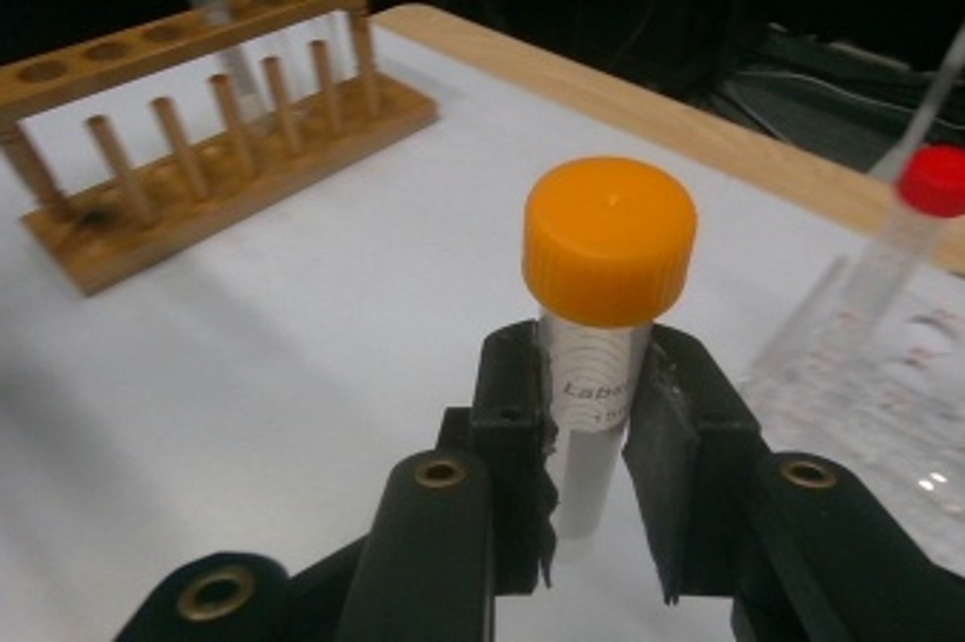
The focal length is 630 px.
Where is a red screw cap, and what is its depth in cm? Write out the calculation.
Pixel: (946, 179)
Edge pixels: (928, 214), (960, 150)
Apparent size = sqrt((960 - 928)**2 + (214 - 150)**2) = 72 px
Actual size ~ 2.0 cm
Distance from the camera = focal length * actual size / apparent size = 630 * 2.0 / 72 = 17.5 cm
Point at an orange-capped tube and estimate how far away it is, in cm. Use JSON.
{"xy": [608, 233], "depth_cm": 5.9}
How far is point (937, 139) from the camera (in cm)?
157.4
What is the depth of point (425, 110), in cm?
41.4
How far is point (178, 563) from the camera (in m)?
0.224
